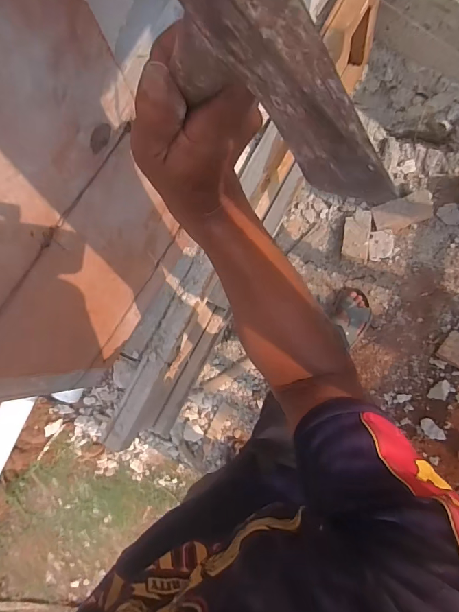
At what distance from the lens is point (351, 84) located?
1052 millimetres

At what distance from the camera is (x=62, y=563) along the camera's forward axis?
1.405 m

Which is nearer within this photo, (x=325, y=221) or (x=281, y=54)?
(x=281, y=54)

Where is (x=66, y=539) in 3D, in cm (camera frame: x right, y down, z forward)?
(-55.6, 80.7, 141.7)

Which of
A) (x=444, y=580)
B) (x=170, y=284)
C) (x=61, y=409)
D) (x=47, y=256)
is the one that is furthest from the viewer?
(x=61, y=409)

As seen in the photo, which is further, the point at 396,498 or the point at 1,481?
the point at 1,481

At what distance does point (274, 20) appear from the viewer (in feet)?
0.331

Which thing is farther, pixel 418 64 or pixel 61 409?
pixel 61 409

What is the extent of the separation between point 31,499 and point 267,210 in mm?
1290

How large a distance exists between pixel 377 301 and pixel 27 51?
3.609 ft

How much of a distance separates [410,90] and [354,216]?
0.374 metres

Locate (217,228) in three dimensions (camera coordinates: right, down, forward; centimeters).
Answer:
(-0.7, -5.6, 28.9)

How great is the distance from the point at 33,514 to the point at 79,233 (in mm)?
1379

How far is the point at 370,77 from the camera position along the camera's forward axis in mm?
1120

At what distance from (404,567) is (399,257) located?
1.115 metres

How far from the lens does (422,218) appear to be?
3.853 feet

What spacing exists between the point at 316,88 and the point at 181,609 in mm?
300

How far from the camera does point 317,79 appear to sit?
10.5 centimetres

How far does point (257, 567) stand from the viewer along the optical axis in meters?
0.262

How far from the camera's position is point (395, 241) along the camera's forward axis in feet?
3.976

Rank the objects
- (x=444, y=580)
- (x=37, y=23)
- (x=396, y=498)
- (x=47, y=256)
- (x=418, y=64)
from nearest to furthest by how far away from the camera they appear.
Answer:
(x=444, y=580) < (x=396, y=498) < (x=37, y=23) < (x=47, y=256) < (x=418, y=64)

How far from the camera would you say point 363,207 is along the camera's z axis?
128.0cm

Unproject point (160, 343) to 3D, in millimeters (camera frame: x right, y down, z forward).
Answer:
(-132, 73, 791)
